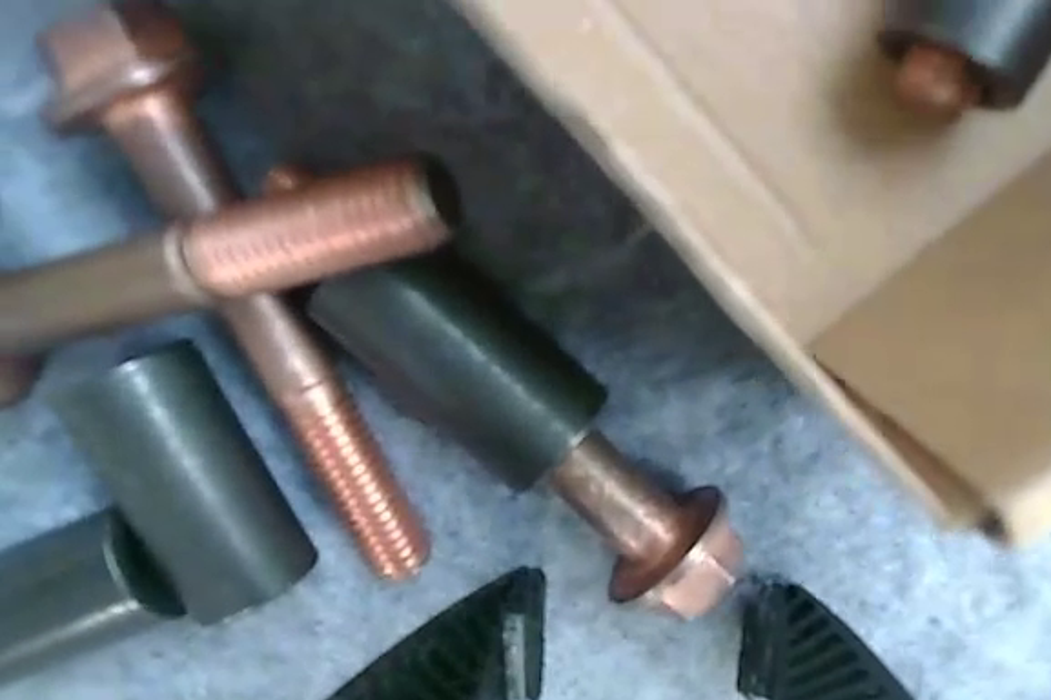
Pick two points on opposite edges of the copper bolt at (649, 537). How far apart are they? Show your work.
True size ≈ 2.5 cm
Edge pixels: (557, 493), (735, 578)
Size in pixels = √((735 - 557)² + (578 - 493)²) = 197 px
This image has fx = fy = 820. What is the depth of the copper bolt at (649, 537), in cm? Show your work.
Distance = focal length · true size / size in pixels = 820 · 2.5 / 197 = 10.4 cm
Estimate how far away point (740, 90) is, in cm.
9.5
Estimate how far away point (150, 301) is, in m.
0.088
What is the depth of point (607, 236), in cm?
10.3
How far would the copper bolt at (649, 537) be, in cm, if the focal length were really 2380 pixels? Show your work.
Distance = focal length · true size / size in pixels = 2380 · 2.5 / 197 = 30.2 cm
